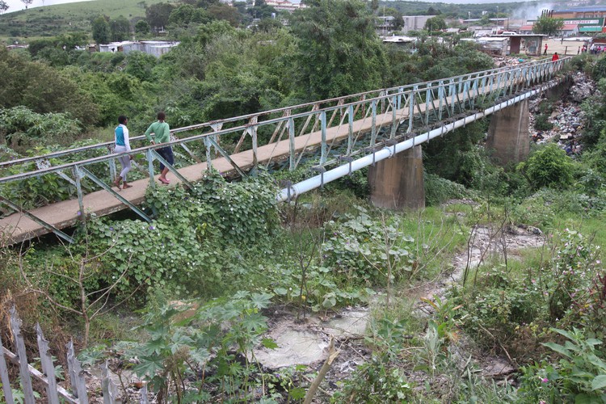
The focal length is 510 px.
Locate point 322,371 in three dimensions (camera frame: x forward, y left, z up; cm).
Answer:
(347, -14, -116)

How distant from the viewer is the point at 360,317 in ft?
20.2

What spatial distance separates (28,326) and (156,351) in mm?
2066

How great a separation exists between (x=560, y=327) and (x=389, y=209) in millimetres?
9465

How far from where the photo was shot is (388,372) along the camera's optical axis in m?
4.19

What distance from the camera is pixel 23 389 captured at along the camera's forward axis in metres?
2.70

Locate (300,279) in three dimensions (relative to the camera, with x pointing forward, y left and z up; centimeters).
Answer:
(684, 4, -105)

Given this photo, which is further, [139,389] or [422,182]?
[422,182]

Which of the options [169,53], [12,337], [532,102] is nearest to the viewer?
[12,337]

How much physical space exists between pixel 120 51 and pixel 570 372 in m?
62.0

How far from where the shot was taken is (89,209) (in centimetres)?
648

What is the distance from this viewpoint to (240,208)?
771cm

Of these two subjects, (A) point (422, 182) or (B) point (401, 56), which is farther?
(B) point (401, 56)

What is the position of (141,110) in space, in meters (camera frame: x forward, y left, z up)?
(25.41, 8.09, 4.60)

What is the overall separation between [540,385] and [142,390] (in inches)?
121

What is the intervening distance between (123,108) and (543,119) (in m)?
22.8

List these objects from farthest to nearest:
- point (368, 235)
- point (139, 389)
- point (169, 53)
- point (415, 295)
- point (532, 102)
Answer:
1. point (169, 53)
2. point (532, 102)
3. point (368, 235)
4. point (415, 295)
5. point (139, 389)

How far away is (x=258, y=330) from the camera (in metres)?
3.42

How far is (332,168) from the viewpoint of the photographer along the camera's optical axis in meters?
11.5

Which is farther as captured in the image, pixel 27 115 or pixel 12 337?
pixel 27 115

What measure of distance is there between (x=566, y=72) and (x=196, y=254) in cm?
3010

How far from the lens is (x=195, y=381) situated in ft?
13.5

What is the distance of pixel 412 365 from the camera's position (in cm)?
480
